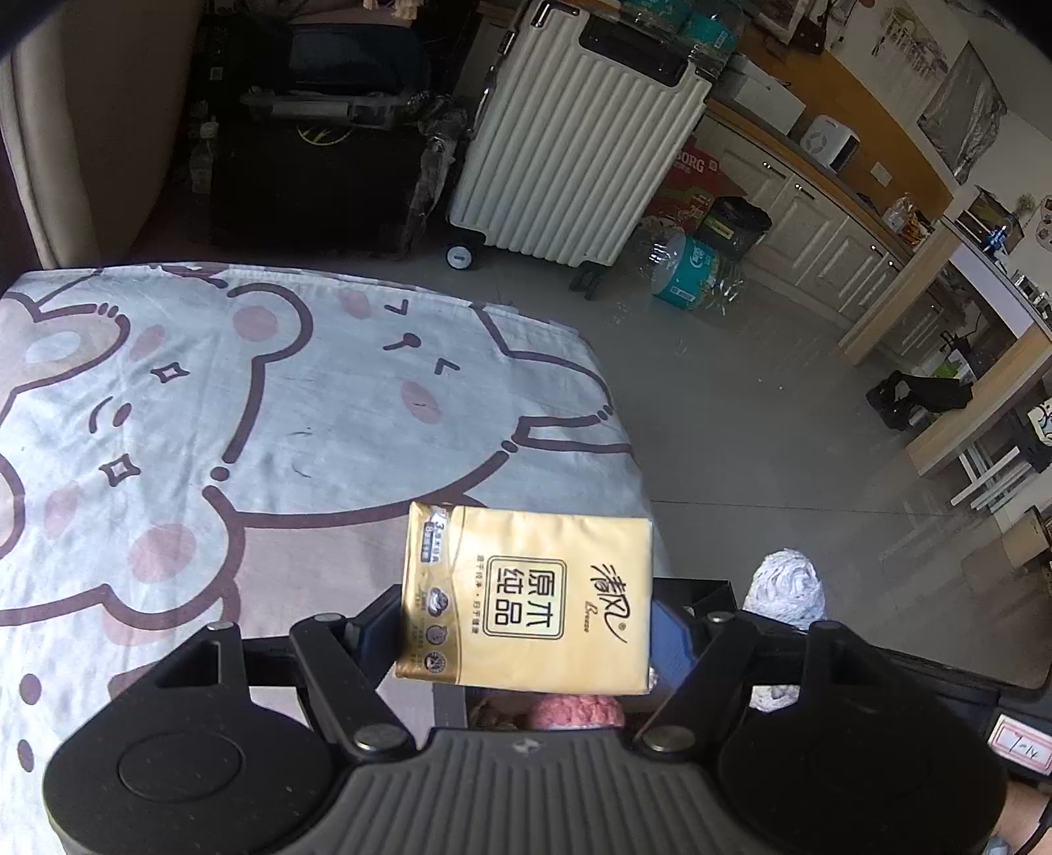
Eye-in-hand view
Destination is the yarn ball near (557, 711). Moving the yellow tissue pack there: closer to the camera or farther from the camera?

farther

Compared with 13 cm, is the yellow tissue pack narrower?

yes

